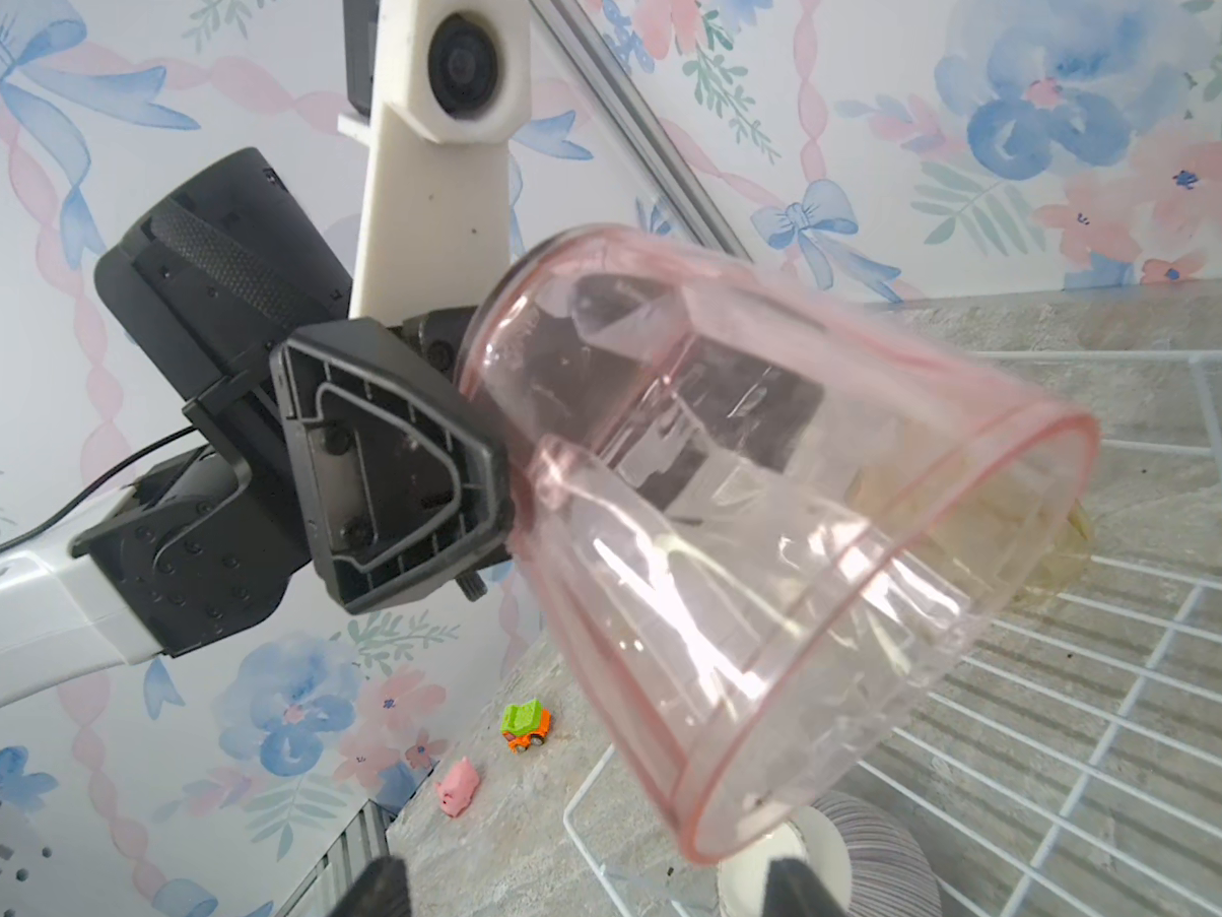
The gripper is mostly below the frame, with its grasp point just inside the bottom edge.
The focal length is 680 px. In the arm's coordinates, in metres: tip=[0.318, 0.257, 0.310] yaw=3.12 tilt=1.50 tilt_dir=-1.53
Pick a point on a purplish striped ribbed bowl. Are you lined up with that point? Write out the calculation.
Purplish striped ribbed bowl: pixel (887, 868)
Where the gripper would land if lowered vertically: below the image
Error right in the image: about -0.019 m
Error up in the image: about 0.121 m
Image right, in the arm's axes = (cos(yaw), sin(yaw)) = (cos(3.12), sin(3.12)) = (-1.000, 0.022)
Image up, in the arm's axes = (-sin(yaw), cos(yaw)) = (-0.022, -1.000)
Move = error right * image right + error up * image up = -0.019 * (-1.000, 0.022) + 0.121 * (-0.022, -1.000) = (0.016, -0.121) m
New position = tip + move = (0.318, 0.257) + (0.016, -0.121) = (0.334, 0.136) m
Length of the move = sqrt(0.016^2 + (-0.121)^2) = 0.122 m
Lined up (within 0.02 m)? 0.122 >= 0.02, so no
